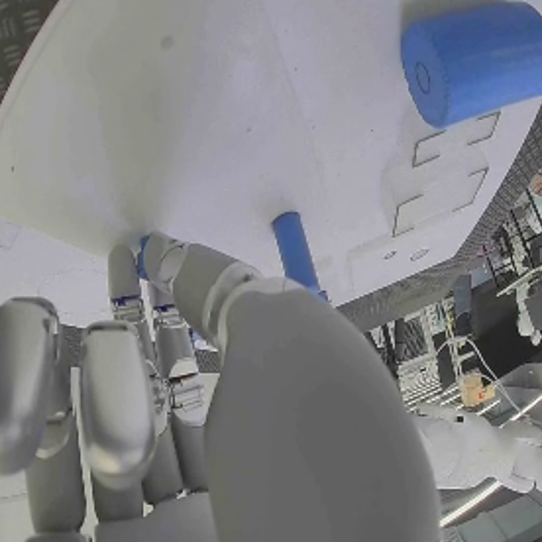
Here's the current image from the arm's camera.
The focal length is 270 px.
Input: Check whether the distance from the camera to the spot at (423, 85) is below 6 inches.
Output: Yes.
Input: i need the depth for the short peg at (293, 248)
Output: It's 13.7 centimetres away.
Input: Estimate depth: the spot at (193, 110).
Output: The depth is 9.1 centimetres.
